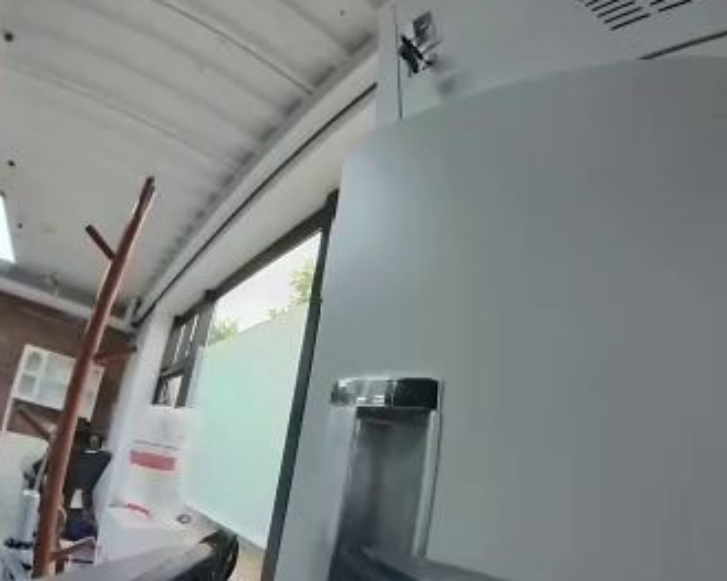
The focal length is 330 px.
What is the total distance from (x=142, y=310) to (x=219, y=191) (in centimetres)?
216.8

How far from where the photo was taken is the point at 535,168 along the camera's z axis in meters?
0.13

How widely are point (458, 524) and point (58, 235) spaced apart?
12.673 ft

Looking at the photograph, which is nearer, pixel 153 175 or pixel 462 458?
pixel 462 458

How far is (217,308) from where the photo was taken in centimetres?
285.6

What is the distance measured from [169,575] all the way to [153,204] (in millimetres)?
2896

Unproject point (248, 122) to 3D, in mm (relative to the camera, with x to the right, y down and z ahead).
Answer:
(-612, -1004, 1869)

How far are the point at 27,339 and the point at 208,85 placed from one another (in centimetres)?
362.3

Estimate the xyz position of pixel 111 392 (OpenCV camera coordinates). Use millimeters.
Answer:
(-2969, 1084, 3120)

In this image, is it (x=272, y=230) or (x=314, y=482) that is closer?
(x=314, y=482)

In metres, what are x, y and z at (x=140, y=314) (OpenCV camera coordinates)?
(-2.681, 0.178, 3.520)

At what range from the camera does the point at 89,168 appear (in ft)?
6.42

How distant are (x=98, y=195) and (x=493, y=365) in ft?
10.04

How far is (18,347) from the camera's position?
102.37 inches

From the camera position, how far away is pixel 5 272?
258.2 cm

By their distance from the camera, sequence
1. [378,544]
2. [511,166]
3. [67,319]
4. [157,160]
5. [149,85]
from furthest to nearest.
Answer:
1. [67,319]
2. [157,160]
3. [149,85]
4. [511,166]
5. [378,544]

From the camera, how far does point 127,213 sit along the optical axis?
2405mm

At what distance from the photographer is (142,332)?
3.36 meters

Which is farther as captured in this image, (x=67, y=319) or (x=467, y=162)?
(x=67, y=319)

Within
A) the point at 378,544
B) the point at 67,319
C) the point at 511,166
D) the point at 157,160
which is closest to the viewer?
the point at 378,544

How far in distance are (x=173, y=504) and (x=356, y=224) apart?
1461mm

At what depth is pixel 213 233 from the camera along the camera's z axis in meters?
2.44

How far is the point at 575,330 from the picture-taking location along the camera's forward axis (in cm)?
9.8
